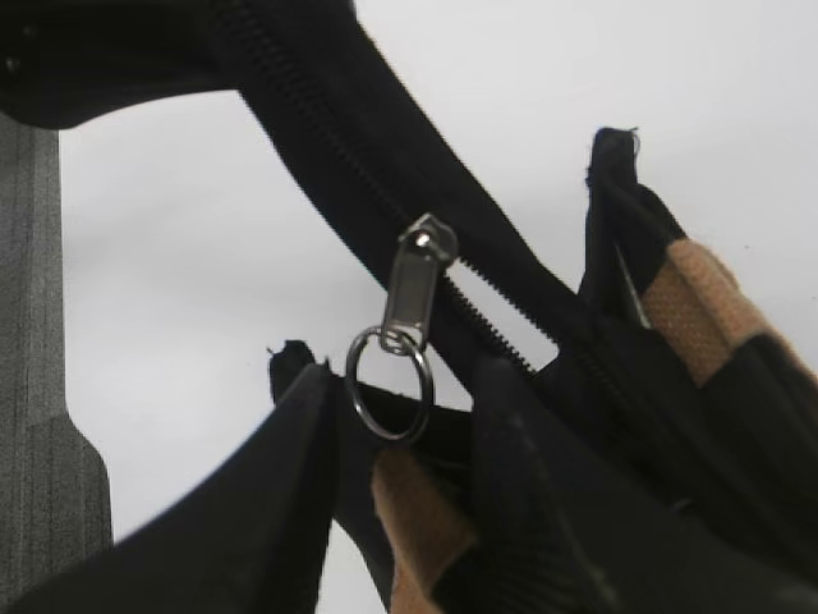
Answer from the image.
Q1. What distance is the silver zipper slider at x=427, y=252 from the robot's fingertips? No need to be exact.
A1. 3 cm

